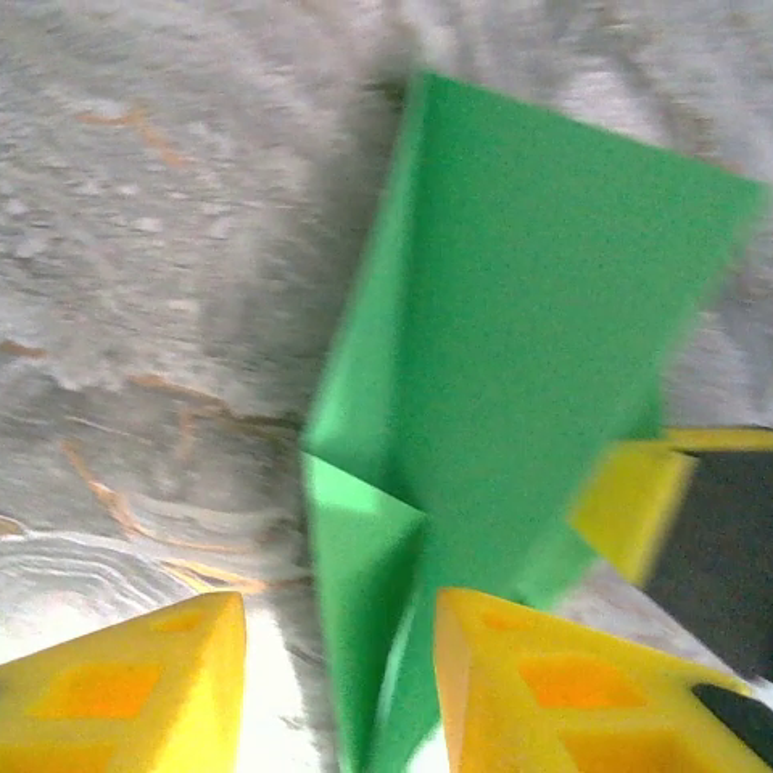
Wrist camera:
Question: lateral/vertical alignment correction for the green paper plane @ (548, 250)
A. left 4.3 centimetres and up 4.1 centimetres
B. right 4.3 centimetres and down 4.1 centimetres
C. right 4.3 centimetres and up 4.1 centimetres
D. left 4.3 centimetres and down 4.1 centimetres
Answer: C. right 4.3 centimetres and up 4.1 centimetres

Question: How far does the arm still need to advance before the fingertips are even with the green paper plane @ (548, 250)?
A. 6.0 centimetres
B. 11.7 centimetres
C. 3.1 centimetres
Answer: A. 6.0 centimetres

